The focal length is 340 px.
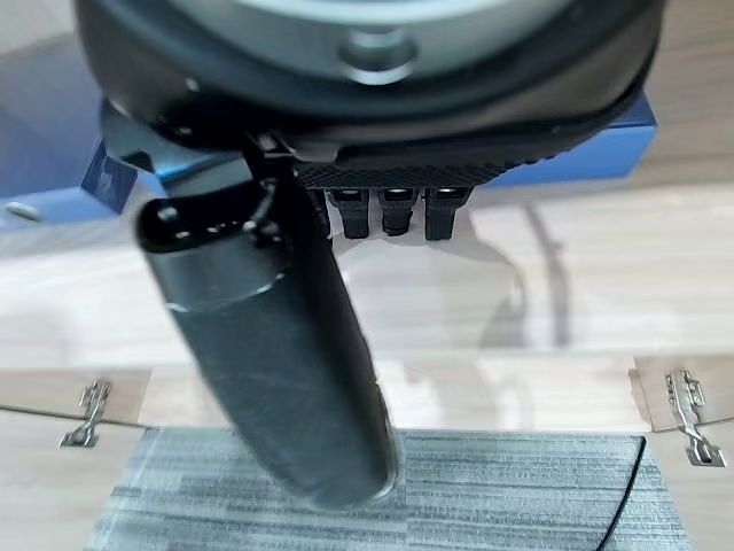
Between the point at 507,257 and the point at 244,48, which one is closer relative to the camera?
the point at 244,48

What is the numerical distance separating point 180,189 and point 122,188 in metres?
0.217

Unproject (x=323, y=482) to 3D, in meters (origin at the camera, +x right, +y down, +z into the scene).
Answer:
(-0.009, 0.042, 0.074)

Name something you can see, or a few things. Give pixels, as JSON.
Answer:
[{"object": "blue folder", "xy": [46, 161]}]

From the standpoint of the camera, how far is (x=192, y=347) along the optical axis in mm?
61

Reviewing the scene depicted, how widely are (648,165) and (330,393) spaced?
0.644 feet

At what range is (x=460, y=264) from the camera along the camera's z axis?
0.169 m

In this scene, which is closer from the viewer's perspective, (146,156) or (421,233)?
(146,156)

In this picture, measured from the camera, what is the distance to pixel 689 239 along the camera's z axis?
154 millimetres

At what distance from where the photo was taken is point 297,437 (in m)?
0.069

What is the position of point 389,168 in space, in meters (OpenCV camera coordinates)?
(0.004, -0.022, 0.063)

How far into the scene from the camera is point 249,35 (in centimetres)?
4.1

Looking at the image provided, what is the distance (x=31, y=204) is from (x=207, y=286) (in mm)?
250

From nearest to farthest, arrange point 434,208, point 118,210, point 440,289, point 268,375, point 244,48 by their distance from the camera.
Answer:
point 244,48
point 268,375
point 434,208
point 440,289
point 118,210

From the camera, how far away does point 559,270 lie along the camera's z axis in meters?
0.159

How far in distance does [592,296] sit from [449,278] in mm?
61

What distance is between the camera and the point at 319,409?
0.068m

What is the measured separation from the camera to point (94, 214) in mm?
223
